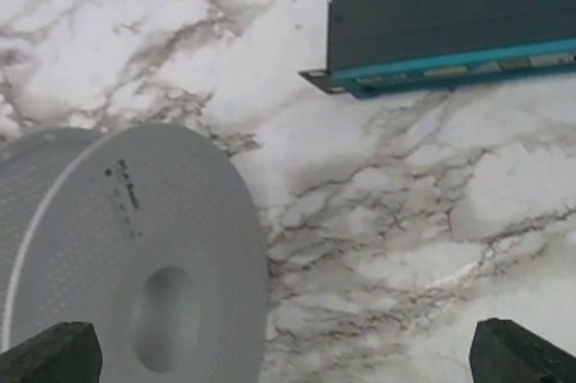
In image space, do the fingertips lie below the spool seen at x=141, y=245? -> Yes.
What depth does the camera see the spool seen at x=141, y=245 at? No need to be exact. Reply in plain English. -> The spool seen at x=141, y=245 sits about 13 in away.
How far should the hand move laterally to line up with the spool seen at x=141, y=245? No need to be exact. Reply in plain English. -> Approximately 3 in to the left.
